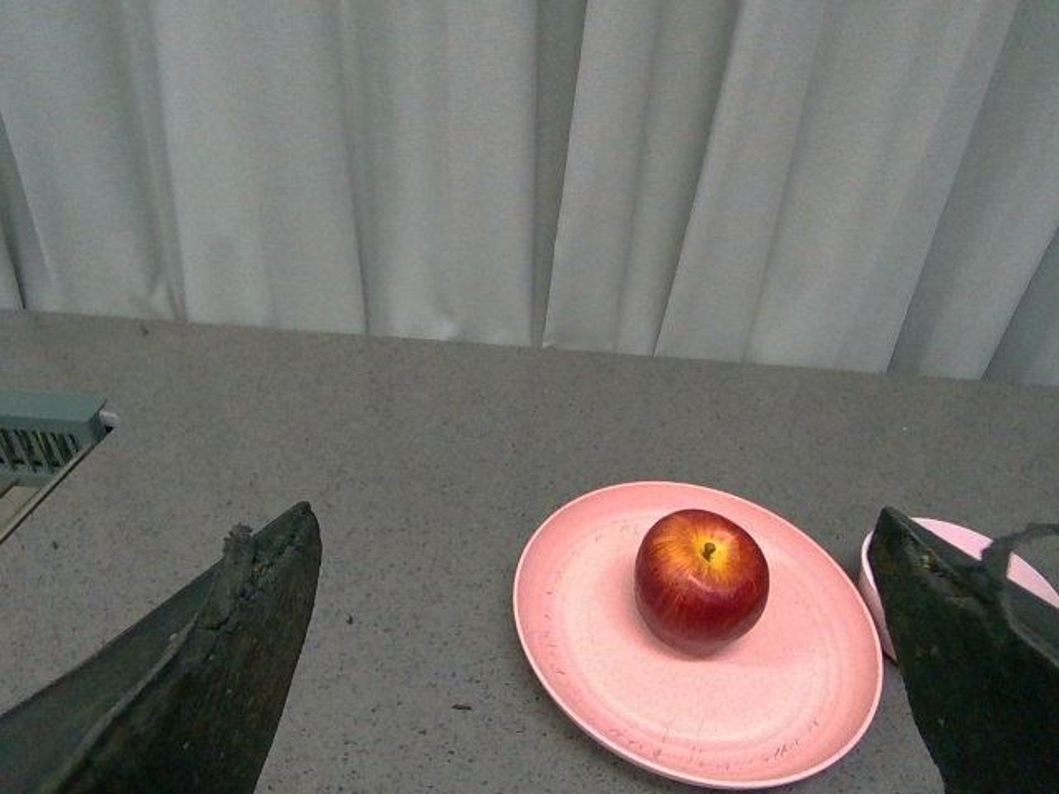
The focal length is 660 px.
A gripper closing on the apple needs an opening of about 75 millimeters.
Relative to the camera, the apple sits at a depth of 377 millimeters.
